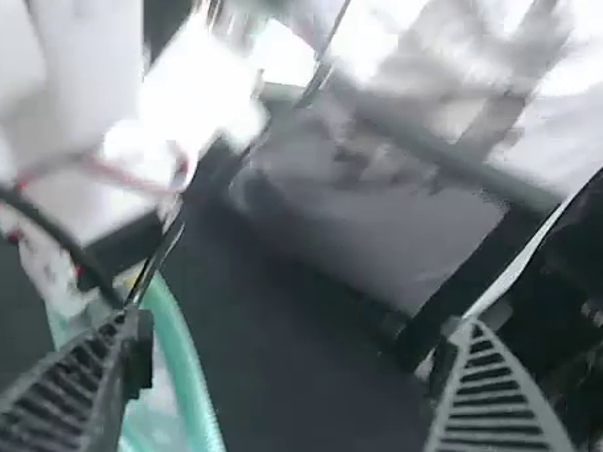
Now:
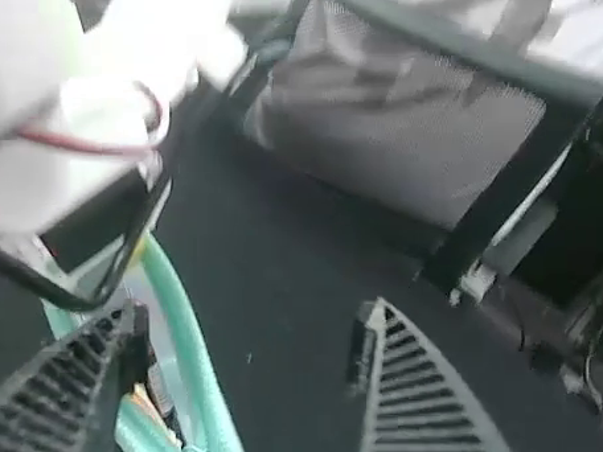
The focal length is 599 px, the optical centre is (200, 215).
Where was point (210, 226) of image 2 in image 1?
[187, 282]
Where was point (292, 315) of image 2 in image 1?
[259, 376]
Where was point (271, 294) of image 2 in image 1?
[240, 353]
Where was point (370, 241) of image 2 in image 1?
[337, 313]
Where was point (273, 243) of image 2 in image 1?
[245, 305]
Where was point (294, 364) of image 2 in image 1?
[256, 424]
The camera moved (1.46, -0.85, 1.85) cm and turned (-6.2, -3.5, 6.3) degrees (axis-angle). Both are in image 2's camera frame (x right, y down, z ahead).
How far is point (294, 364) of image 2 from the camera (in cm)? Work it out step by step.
Same point in image 1: (256, 424)
Lens distortion: small
Without the rotation = (256, 424) rotated by (6.2, 3.5, -6.3) degrees = (310, 346)
Parallax in y = 346 - 364 = -18 px
Pixels from centre = 346 - 215 = 131 px
Depth = (focal length × move down - pixels from centre × move ahead) / parallax = (599 × (-0.85) - 131 × 1.85) / (-18) = (-509.15 - 242.35) / (-18) = -751.5 / (-18) = 41.8 cm
